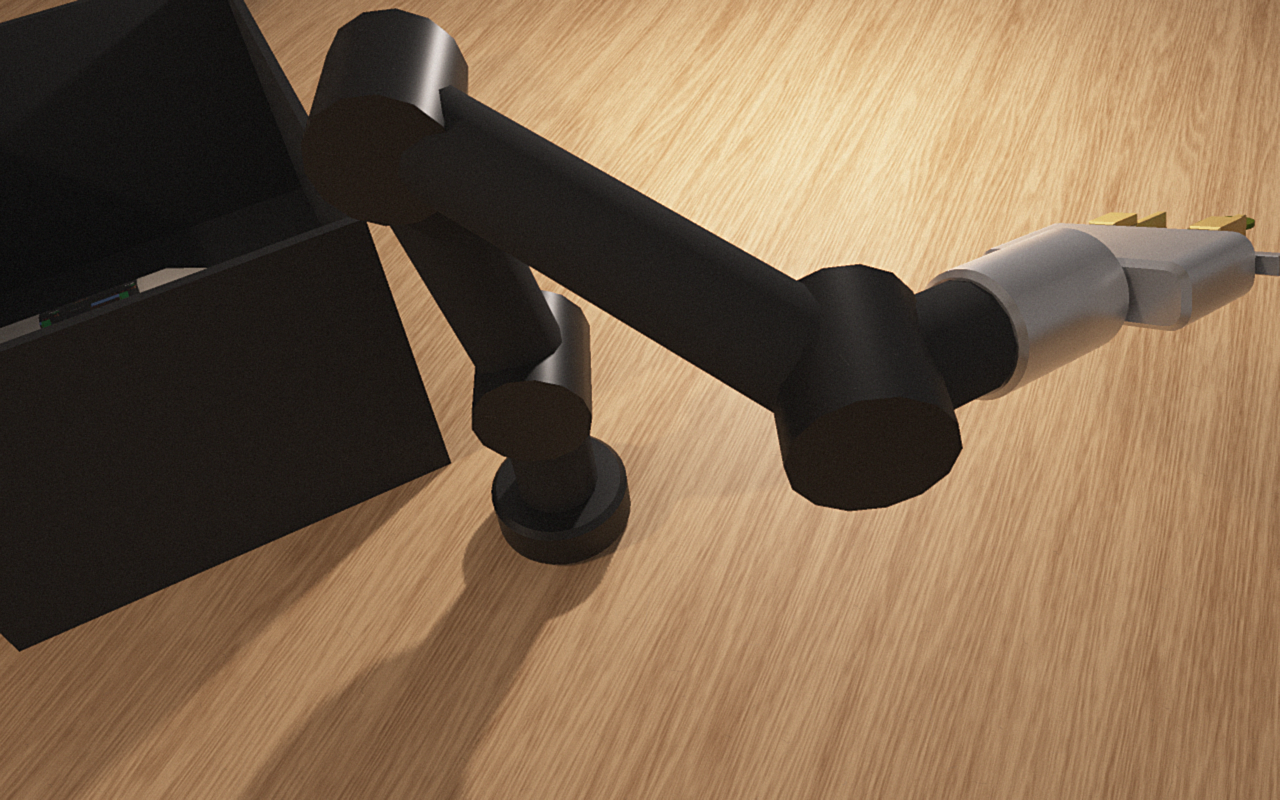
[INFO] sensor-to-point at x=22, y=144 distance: 86.3cm
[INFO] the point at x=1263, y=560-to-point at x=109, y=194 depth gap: 27.5cm
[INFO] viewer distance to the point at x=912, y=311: 42.8cm
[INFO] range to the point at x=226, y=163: 95.3cm
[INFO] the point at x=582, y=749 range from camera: 60.5cm
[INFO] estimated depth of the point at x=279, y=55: 118.6cm
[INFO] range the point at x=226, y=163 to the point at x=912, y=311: 73.5cm
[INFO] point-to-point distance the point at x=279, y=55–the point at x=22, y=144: 38.2cm
